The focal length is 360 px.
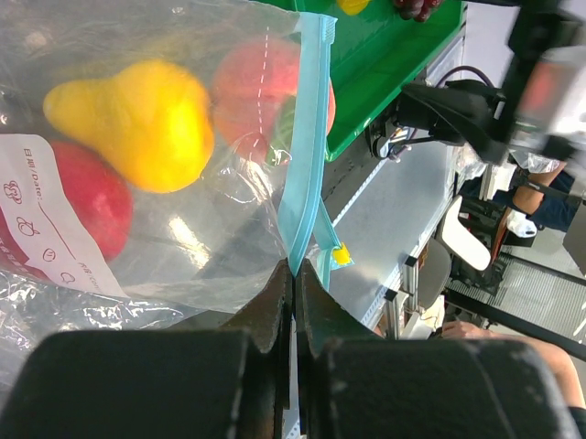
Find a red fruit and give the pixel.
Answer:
[87,197]

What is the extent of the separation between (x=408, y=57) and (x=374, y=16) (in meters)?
0.07

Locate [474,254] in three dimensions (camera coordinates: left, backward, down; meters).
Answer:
(-1.490, -3.016, 0.285)

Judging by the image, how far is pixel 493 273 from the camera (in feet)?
12.70

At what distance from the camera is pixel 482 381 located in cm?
3.1

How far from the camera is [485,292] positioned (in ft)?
13.14

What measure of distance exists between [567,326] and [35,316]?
4608 mm

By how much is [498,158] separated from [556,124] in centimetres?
8.2

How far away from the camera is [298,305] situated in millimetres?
100

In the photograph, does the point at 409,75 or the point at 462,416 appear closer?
the point at 462,416

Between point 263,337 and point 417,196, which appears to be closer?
point 263,337

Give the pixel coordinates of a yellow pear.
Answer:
[137, 119]

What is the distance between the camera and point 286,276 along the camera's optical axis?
0.401 feet

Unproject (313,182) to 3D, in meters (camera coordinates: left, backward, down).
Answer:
(-0.008, -0.200, -0.021)

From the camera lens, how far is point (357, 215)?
602mm

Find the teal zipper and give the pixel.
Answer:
[308, 137]

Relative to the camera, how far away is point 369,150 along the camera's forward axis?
564 mm

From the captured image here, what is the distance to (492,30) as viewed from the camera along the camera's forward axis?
70.5 cm

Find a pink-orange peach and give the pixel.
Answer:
(261, 87)

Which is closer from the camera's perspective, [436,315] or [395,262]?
[395,262]

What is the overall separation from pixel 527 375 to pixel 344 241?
1.873 ft
